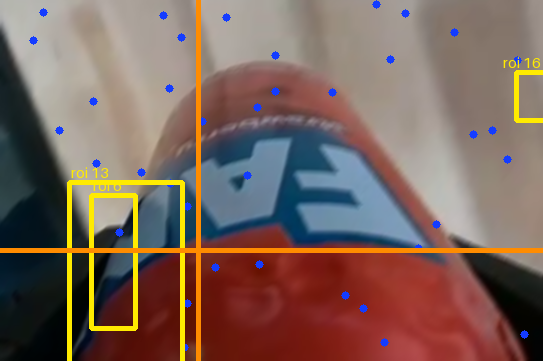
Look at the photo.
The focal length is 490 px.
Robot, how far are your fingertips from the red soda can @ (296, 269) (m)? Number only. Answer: 0.052
